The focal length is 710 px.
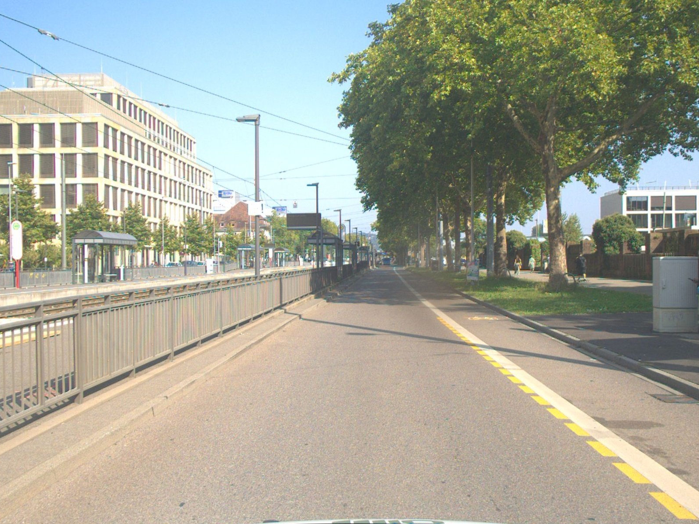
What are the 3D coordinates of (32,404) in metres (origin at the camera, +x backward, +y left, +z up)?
(-6.82, 3.07, -1.31)

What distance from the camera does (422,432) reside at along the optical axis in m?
6.61

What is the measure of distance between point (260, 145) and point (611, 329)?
29.7 feet

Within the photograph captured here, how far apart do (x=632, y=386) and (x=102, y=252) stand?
132ft

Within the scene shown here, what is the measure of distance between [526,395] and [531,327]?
936cm

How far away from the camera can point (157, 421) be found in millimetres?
6759

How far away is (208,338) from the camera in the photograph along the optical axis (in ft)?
37.2

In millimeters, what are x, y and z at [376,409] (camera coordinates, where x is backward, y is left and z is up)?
(-7586, -290, -1508)

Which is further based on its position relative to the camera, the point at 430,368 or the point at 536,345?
the point at 536,345

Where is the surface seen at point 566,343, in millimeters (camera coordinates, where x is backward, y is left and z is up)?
(-14421, -4430, -1595)

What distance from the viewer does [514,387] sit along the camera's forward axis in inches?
356

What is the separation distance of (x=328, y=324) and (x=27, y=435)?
1228cm

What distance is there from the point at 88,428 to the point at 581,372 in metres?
7.24

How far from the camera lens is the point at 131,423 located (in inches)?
247

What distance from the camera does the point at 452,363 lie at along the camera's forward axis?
11.2 m

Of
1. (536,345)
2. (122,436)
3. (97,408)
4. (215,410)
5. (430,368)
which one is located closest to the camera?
(122,436)

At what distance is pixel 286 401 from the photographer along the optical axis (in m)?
7.97

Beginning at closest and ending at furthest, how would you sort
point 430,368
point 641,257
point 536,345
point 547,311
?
point 430,368 < point 536,345 < point 547,311 < point 641,257

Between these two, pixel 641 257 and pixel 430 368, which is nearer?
pixel 430 368

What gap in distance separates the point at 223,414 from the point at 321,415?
100cm

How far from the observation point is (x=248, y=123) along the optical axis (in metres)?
17.0

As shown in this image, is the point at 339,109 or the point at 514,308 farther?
the point at 339,109

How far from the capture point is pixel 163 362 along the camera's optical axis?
30.9 ft
